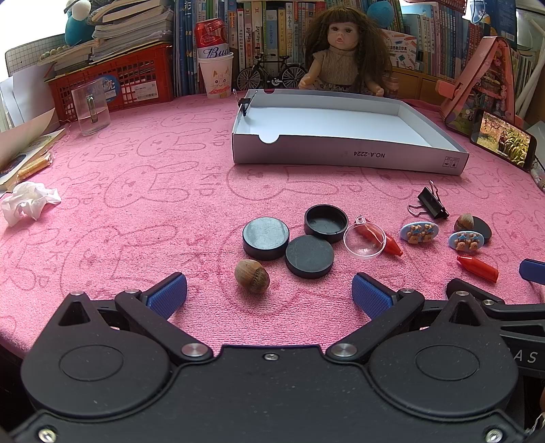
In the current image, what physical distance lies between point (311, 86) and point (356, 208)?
0.379 m

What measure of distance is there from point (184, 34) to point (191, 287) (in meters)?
0.573

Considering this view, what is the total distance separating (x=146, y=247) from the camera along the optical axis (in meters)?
0.181

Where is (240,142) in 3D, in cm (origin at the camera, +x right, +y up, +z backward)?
(-3.2, 7.5, -25.5)

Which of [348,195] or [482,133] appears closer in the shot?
[348,195]

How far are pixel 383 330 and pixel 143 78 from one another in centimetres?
65.5

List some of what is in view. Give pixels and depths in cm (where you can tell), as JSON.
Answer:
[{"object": "glass", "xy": [90, 110]}, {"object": "brown nut", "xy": [252, 275], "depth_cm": 14.7}, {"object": "doll", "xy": [343, 55], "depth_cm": 44.3}, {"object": "red basket", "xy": [109, 79], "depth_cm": 47.8}, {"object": "clear dome lid", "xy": [364, 241]}, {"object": "cup", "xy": [216, 78], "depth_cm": 47.9}]

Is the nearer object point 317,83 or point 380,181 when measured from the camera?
point 380,181

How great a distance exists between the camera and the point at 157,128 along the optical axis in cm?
38.1

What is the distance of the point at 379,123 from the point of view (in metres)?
0.394

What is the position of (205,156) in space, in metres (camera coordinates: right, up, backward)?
(-0.078, 0.069, -0.292)

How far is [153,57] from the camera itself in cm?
45.9

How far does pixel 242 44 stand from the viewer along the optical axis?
50.9 cm

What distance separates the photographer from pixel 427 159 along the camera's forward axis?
26.2cm

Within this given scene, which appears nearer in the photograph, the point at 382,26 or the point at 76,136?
the point at 76,136

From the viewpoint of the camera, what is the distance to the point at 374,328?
0.225 ft

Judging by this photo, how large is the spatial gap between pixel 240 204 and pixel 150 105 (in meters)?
0.474

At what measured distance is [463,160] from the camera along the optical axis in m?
0.258
